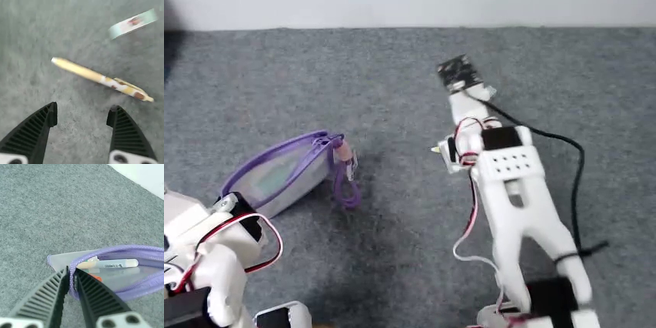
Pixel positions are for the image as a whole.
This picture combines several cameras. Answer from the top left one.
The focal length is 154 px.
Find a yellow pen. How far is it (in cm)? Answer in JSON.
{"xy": [100, 79], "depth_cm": 20.4}
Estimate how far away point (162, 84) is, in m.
0.22
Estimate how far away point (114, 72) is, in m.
0.21
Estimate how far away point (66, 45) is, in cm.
20.9
